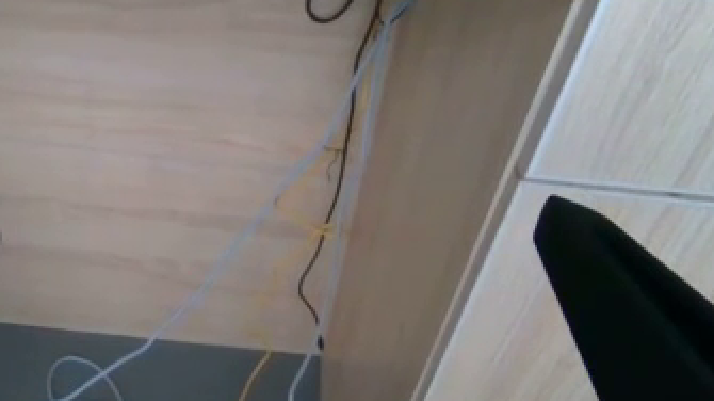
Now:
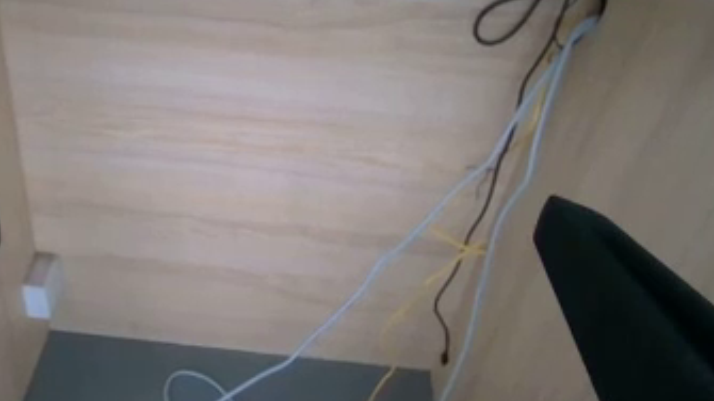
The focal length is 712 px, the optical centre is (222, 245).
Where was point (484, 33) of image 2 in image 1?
[317, 10]
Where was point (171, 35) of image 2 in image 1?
[8, 17]
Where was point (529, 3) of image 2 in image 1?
out of view
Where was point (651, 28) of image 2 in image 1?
[437, 2]
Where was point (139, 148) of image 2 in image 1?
out of view
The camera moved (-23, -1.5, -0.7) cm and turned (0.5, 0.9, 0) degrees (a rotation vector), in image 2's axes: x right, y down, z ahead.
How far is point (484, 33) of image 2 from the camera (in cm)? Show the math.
Same point in image 1: (317, 10)
Lens distortion: small
Without the rotation = (317, 10) rotated by (-0.5, -0.9, 0) degrees = (305, 17)
Shift in x = 305 - 484 = -179 px
Pixels from centre = 305 - 222 = 83 px
Depth = (focal length × move right - pixels from centre × move ahead) / shift = (712 × (-23) - 83 × (-0.7)) / (-179) = (-16376 - (-58.1)) / (-179) = -16317.9 / (-179) = 91.2 cm
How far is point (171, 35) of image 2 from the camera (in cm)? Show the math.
Same point in image 1: (8, 17)
Lens distortion: small
Without the rotation = (8, 17) rotated by (-0.5, -0.9, 0) degrees = (-4, 23)
Shift in x = -4 - 171 = -175 px
Pixels from centre = -4 - 222 = -226 px
Depth = (focal length × move right - pixels from centre × move ahead) / shift = (712 × (-23) - (-226) × (-0.7)) / (-175) = (-16376 - 158.2) / (-175) = -16534.2 / (-175) = 94.5 cm
